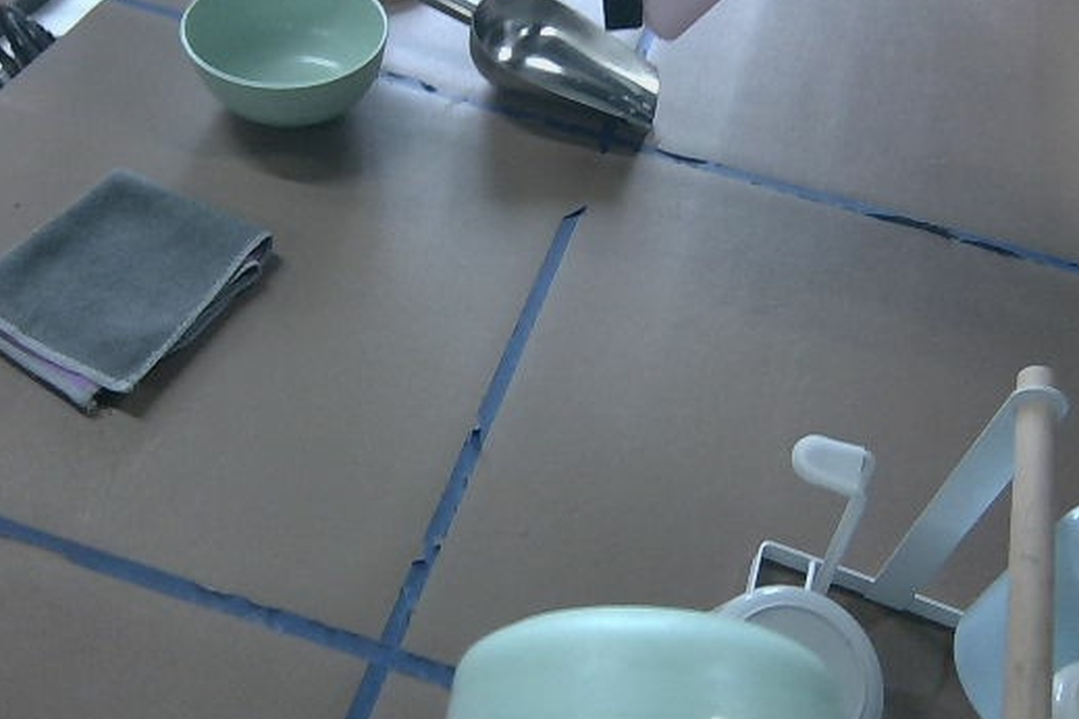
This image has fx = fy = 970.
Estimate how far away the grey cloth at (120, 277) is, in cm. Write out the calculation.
True span ≈ 15.5 cm
Endpoints: (17, 360), (209, 207)
Span in pixels = √((209 - 17)² + (360 - 207)²) = 246 px
Depth = focal length × true span / span in pixels = 970 × 15.5 / 246 = 61.1 cm
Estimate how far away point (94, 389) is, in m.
0.55
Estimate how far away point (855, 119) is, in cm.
80.6
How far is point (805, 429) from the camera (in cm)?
57.9
